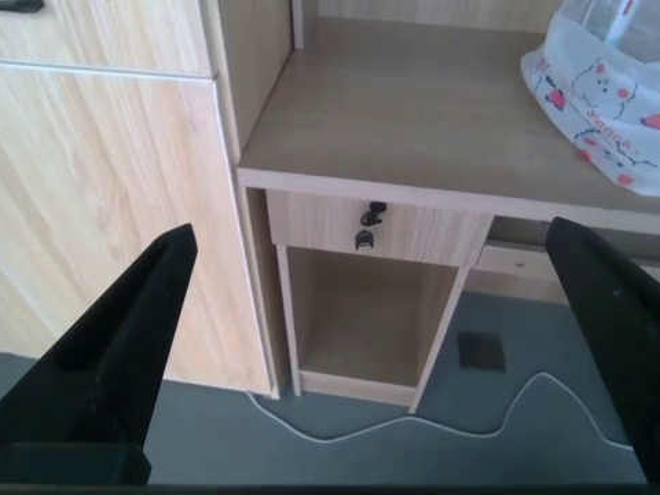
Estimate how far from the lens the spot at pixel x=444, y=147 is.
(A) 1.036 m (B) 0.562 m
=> (B) 0.562 m
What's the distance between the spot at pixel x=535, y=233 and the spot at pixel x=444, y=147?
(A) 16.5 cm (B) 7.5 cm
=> (A) 16.5 cm
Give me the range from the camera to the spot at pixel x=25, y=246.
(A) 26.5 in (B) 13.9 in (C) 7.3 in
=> (A) 26.5 in
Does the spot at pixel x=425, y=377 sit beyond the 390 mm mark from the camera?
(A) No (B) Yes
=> (B) Yes
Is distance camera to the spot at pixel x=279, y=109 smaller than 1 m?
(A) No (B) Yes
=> (B) Yes
